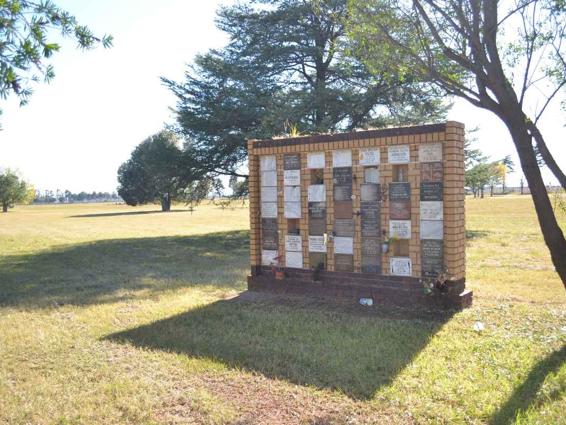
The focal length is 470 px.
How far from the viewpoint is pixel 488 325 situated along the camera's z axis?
5.87 m

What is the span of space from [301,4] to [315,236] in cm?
1258

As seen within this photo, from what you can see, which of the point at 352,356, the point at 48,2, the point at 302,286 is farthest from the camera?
the point at 302,286

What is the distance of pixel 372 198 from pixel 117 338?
4088 mm

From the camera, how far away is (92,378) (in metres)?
4.62

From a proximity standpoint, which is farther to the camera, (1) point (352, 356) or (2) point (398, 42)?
(2) point (398, 42)

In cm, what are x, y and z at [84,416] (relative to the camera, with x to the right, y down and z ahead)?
(-162, 167, 383)

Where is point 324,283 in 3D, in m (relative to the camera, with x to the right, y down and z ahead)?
(0.69, 1.15, 7.62)

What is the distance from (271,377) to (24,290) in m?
7.05

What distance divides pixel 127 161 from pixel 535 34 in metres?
60.8

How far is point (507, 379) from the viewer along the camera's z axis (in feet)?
13.8

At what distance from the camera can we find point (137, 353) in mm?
5278

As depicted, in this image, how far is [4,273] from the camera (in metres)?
11.7

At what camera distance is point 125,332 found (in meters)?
6.15

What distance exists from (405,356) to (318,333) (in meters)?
1.22

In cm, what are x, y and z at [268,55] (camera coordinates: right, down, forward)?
(-56, -589, 1754)

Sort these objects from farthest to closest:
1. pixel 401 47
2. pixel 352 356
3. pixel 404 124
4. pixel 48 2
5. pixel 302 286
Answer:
1. pixel 404 124
2. pixel 302 286
3. pixel 401 47
4. pixel 352 356
5. pixel 48 2

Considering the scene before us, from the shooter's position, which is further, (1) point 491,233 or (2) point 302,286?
(1) point 491,233

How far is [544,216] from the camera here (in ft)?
17.5

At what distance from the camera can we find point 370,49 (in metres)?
6.93

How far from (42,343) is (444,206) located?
5565mm

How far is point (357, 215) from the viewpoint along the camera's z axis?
7259mm
